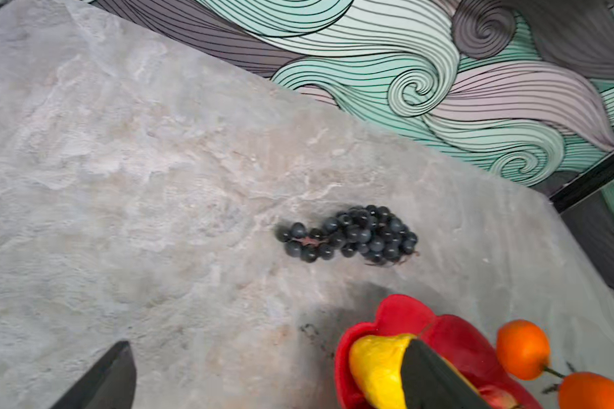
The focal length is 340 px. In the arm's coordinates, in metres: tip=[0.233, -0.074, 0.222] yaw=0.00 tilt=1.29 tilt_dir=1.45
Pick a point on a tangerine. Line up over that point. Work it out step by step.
Tangerine: at (523, 349)
Spot straight below the gripper: below the picture
Error right in the picture ≈ 0.267 m
Error up in the picture ≈ 0.064 m
Picture right, in the arm's axes = (cos(yaw), sin(yaw)) = (cos(0.00), sin(0.00)) = (1.000, 0.000)
Picture up, in the arm's axes = (-sin(yaw), cos(yaw)) = (0.000, 1.000)
Move = error right × picture right + error up × picture up = 0.267 × (1.000, 0.000) + 0.064 × (0.000, 1.000) = (0.267, 0.064) m
New position = tip + move = (0.233, -0.074) + (0.267, 0.064) = (0.500, -0.010) m
Distance to move = √(0.267² + 0.064²) = 0.275 m
Lined up before the move (within 0.02 m)? 0.275 ≥ 0.02, so no
